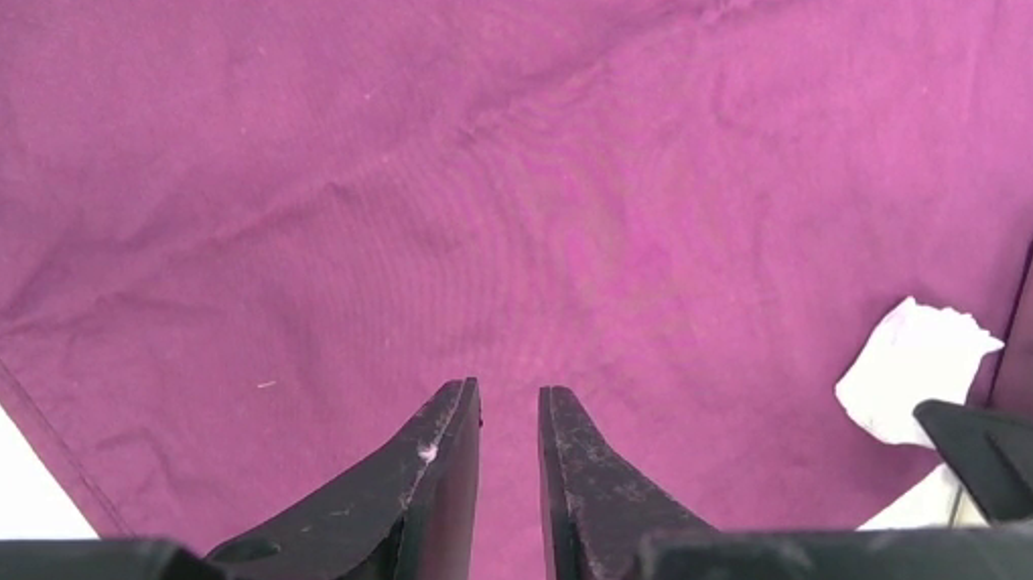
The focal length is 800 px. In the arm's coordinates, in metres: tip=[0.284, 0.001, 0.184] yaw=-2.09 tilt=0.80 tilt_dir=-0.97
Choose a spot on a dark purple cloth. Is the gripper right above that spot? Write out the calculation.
Dark purple cloth: at (295, 120)
Going straight down, the gripper lands at: (336, 274)
Gap right in the image ≈ -0.013 m
Gap up in the image ≈ 0.057 m
Image right, in the arm's axes = (cos(yaw), sin(yaw)) = (cos(-2.09), sin(-2.09)) = (-0.496, -0.868)
Image up, in the arm's axes = (-sin(yaw), cos(yaw)) = (0.868, -0.496)
Move = gap right * image right + gap up * image up = -0.013 * (-0.496, -0.868) + 0.057 * (0.868, -0.496) = (0.056, -0.017) m
Target = tip + move = (0.284, 0.001) + (0.056, -0.017) = (0.340, -0.016) m
Length of the move = sqrt(0.056^2 + (-0.017)^2) = 0.059 m
Lined up (within 0.02 m)? 0.059 >= 0.02, so no
